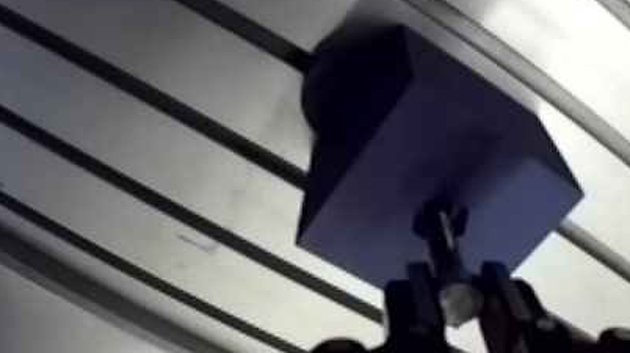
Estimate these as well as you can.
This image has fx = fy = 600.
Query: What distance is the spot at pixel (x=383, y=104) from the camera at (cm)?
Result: about 19.8cm
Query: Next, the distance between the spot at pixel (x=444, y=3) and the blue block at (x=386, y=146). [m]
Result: about 0.086m
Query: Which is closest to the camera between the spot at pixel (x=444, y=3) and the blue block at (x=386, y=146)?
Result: the blue block at (x=386, y=146)
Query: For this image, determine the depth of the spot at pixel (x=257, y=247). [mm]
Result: about 310mm
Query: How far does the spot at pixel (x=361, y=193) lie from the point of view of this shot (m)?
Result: about 0.200m
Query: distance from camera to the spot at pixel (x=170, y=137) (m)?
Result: about 0.277m
